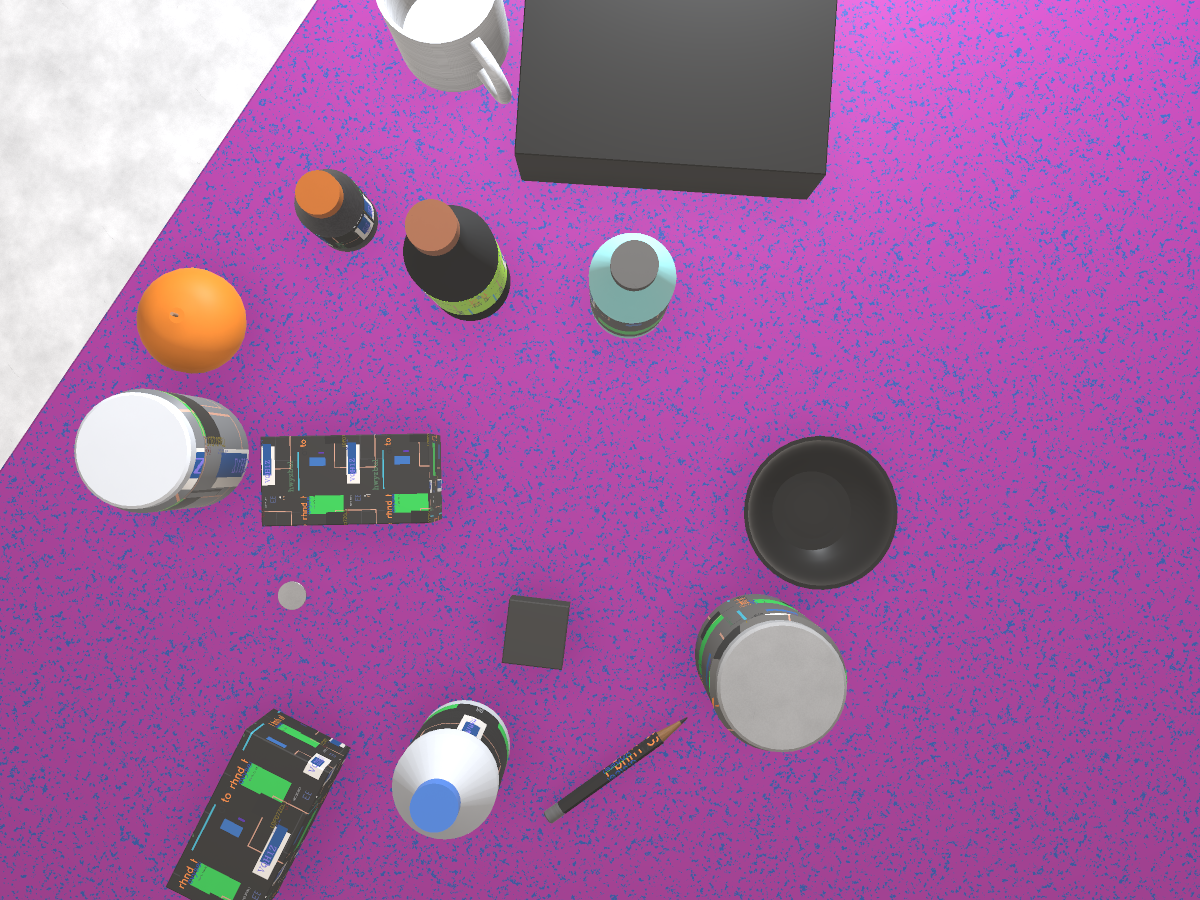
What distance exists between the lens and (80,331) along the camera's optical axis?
1.687m

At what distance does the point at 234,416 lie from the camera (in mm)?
976

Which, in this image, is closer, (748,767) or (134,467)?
(134,467)

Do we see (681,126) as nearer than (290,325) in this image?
Yes

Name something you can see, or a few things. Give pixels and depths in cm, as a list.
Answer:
- pencil [610, 772]: 97.3 cm
- bottle [631, 284]: 80.9 cm

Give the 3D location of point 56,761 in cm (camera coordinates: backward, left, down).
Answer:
(-98.3, 40.6, 23.3)

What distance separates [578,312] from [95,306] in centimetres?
94.6

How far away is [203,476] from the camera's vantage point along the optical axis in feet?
2.887

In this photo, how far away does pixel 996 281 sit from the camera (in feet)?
3.236

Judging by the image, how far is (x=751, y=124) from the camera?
0.901 metres

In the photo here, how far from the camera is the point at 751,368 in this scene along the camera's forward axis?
98.6 centimetres

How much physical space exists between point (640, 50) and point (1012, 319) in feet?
1.123

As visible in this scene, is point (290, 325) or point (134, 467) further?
point (290, 325)

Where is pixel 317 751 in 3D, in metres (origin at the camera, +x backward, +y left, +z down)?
(-0.934, 0.201, 0.214)

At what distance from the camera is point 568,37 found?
0.902 meters

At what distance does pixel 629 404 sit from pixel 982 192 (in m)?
0.309

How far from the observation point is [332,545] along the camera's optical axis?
98.4cm

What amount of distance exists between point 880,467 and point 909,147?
0.246 meters
